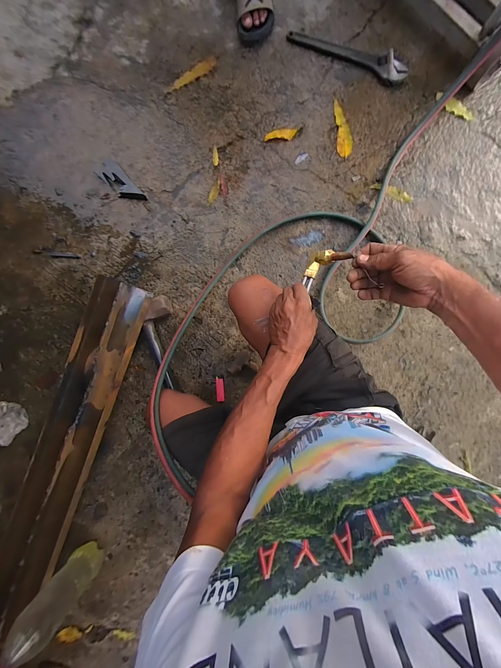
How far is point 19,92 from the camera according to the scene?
0.768 m

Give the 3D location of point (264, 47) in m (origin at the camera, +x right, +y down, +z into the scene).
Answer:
(0.041, -0.855, 0.746)

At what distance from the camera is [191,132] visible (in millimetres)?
755

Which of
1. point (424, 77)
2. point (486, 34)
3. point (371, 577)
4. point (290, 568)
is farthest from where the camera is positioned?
point (424, 77)

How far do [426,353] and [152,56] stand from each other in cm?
120.7

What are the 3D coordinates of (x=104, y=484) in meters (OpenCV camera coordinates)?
(-0.426, 0.437, 0.727)

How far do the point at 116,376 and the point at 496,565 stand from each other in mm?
722

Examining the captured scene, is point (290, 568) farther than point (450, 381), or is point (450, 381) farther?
point (450, 381)

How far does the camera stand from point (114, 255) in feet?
2.503

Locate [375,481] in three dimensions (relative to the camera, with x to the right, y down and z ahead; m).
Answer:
(0.111, 0.131, 0.223)

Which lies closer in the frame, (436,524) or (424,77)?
(436,524)

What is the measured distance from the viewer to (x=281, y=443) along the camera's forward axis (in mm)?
401

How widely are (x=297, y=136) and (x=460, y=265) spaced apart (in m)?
0.605

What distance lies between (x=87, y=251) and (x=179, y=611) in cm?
85.5

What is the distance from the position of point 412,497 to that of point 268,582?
0.420 ft

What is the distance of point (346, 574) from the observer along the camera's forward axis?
0.176 m

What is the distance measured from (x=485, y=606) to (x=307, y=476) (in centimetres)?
15.5

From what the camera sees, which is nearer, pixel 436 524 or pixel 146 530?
pixel 436 524

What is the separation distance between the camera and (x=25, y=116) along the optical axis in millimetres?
769

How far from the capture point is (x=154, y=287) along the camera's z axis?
2.493 ft

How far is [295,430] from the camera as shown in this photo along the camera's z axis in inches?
15.99

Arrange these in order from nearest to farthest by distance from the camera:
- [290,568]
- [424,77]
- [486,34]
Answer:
1. [290,568]
2. [486,34]
3. [424,77]

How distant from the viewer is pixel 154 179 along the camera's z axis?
76.2 cm
